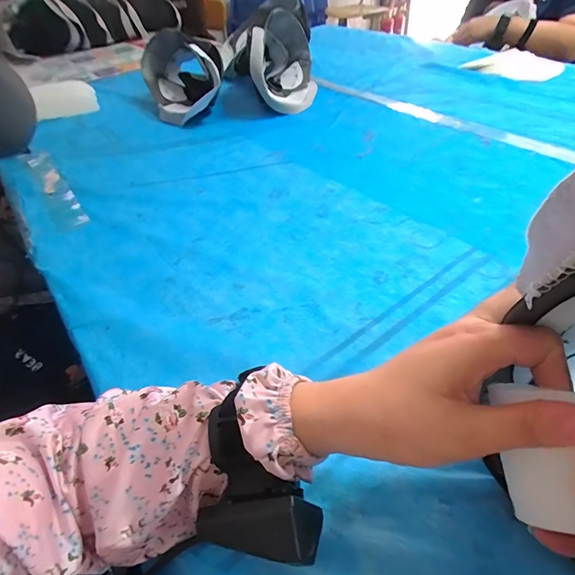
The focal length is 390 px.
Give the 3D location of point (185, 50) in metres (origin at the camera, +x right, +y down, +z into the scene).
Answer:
(-0.234, -0.545, 0.893)

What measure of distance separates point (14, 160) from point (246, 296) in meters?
0.630

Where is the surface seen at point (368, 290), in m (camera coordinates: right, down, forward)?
(0.087, 0.003, 0.416)

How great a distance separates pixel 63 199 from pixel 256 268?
1.353 feet

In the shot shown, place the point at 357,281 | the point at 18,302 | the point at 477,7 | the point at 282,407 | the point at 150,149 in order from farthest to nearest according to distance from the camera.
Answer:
1. the point at 477,7
2. the point at 150,149
3. the point at 18,302
4. the point at 357,281
5. the point at 282,407

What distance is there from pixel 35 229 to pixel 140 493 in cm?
51.6

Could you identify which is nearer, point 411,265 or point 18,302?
point 411,265

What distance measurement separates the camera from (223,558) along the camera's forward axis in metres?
0.254

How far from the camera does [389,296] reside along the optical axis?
40.7 centimetres

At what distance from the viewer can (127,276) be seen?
0.476m

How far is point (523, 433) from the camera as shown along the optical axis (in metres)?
0.170

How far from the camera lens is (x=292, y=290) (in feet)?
1.412

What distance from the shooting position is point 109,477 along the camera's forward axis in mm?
235

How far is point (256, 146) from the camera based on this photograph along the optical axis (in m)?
0.717

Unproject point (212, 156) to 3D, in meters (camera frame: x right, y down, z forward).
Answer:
(-0.136, -0.239, 0.707)

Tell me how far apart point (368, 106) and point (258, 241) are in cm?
46.8

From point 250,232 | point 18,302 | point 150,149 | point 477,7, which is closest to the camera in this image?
point 250,232

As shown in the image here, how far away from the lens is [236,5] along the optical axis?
2224 mm

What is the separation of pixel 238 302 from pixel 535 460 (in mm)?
300

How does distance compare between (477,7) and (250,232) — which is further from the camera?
(477,7)

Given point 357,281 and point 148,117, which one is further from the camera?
point 148,117

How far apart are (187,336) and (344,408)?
0.233 m

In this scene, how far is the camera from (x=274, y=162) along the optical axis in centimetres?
66.2
